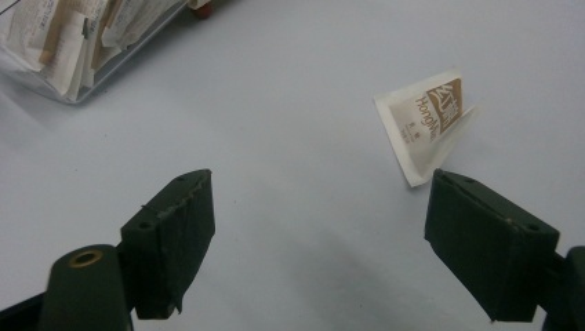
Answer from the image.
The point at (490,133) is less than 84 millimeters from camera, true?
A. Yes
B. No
B
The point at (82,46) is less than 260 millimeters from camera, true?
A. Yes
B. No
A
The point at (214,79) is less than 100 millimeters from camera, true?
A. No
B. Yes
A
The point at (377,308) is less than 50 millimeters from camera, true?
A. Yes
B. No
B
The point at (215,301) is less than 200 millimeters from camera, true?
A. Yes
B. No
A
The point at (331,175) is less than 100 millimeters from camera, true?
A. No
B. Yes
A
